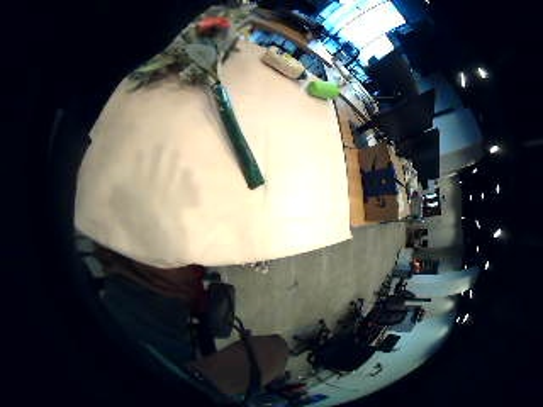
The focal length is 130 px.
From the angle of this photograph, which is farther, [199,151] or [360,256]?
[360,256]

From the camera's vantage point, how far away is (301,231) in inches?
12.83

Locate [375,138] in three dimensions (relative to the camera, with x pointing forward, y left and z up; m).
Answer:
(0.776, -0.748, 0.349)

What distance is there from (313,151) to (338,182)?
145 millimetres

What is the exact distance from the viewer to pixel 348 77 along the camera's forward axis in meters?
0.773

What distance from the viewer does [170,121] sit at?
21.1 cm

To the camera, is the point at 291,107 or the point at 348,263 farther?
the point at 348,263

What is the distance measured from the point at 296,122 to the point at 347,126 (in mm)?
416

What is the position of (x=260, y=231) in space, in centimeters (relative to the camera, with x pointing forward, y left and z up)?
(27.3, 2.9, -9.9)

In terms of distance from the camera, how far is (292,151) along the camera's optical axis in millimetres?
344

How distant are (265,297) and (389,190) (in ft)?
4.151

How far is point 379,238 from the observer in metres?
1.906

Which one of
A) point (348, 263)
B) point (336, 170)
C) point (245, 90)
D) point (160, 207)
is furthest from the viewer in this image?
point (348, 263)

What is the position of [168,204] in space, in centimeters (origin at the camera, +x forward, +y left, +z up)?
(19.4, 18.9, -3.4)

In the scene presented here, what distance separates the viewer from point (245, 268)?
2.983ft

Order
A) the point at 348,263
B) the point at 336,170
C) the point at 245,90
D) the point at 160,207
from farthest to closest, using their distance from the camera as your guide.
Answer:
1. the point at 348,263
2. the point at 336,170
3. the point at 245,90
4. the point at 160,207

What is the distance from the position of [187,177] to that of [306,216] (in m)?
0.292

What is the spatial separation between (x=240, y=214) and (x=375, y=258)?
2.873m

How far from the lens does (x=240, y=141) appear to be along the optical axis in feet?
0.796

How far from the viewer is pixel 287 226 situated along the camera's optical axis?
307mm

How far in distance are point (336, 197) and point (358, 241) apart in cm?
173.2

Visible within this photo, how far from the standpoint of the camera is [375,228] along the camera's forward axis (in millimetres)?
1847

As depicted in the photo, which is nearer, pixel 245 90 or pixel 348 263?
pixel 245 90
